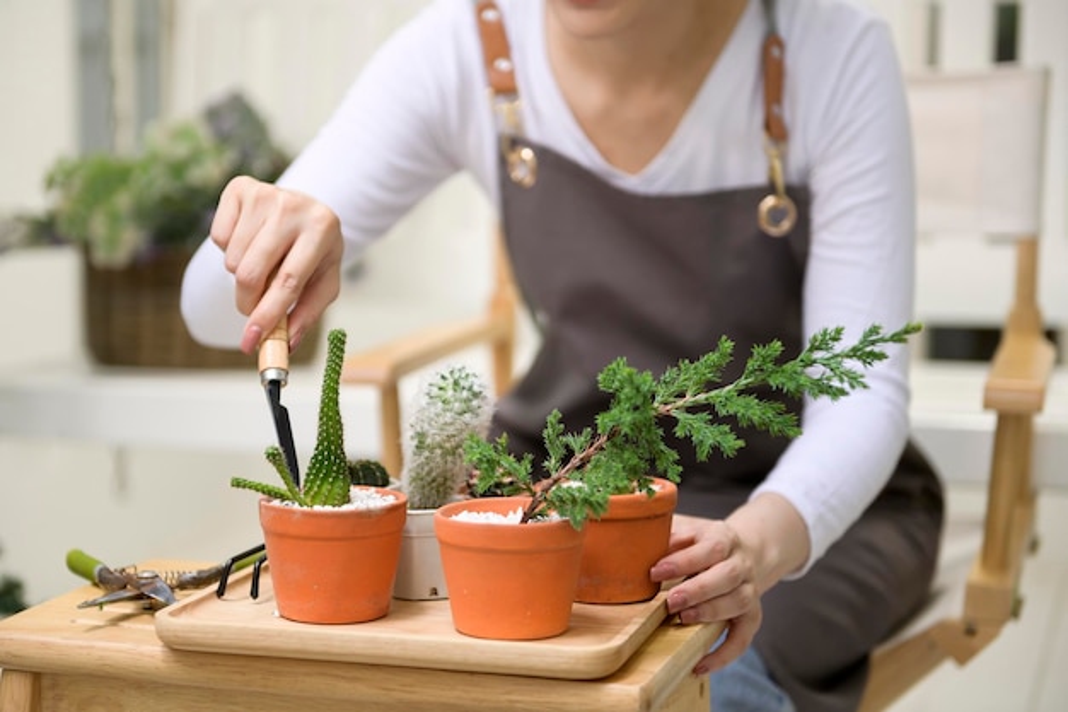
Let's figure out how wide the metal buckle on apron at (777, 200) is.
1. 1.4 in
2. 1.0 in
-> 2
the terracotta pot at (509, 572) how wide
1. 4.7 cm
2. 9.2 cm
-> 2
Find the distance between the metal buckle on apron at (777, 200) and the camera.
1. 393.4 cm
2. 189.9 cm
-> 2
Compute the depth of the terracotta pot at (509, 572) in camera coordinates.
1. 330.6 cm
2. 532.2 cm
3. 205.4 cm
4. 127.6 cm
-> 4
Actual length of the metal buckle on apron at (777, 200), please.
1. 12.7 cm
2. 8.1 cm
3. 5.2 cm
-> 2
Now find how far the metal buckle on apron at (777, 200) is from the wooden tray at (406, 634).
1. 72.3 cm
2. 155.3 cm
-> 1
